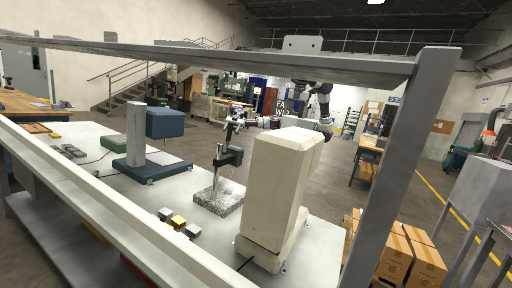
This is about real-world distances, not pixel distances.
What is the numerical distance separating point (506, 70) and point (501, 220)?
8.534 meters

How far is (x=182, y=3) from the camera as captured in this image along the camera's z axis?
8606 millimetres

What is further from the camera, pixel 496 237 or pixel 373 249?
pixel 496 237

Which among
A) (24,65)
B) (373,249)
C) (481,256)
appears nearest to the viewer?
(373,249)

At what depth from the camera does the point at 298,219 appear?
3.077ft

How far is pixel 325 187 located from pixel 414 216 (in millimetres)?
1455

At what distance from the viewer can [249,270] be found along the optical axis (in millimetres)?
716

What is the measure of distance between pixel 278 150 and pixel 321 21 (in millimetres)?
14691

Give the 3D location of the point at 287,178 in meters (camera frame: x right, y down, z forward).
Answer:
(0.100, 0.110, 0.622)

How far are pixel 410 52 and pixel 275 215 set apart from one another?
16035 millimetres

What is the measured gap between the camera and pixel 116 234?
2.532 ft

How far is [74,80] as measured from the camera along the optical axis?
617.5 cm

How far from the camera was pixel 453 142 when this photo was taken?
8.466 m

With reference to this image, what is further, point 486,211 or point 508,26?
point 508,26

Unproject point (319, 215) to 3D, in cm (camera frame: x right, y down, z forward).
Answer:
(91.6, 103.1, 281.1)

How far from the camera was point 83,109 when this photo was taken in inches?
258.48

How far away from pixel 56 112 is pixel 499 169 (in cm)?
448.2

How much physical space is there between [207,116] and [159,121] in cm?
723.3

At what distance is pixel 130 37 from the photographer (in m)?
7.208

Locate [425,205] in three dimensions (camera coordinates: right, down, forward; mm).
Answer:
(3289, 1194, 3784)

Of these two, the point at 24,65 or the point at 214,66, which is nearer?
the point at 214,66

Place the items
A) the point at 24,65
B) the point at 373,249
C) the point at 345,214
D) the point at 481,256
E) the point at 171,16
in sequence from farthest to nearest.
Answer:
the point at 171,16 > the point at 24,65 > the point at 345,214 > the point at 481,256 > the point at 373,249

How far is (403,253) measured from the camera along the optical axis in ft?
5.428
